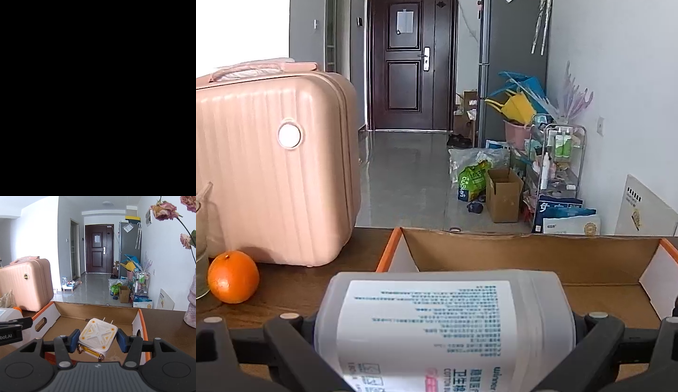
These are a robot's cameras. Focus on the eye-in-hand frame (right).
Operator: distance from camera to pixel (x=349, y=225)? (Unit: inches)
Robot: 17.2 inches
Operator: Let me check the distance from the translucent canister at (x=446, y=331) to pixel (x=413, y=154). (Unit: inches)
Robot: 144.0 inches
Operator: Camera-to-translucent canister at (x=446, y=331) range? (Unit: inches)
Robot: 3.9 inches
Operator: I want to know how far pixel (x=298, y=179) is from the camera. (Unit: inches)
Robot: 14.5 inches
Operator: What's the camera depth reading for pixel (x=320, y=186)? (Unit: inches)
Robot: 14.7 inches
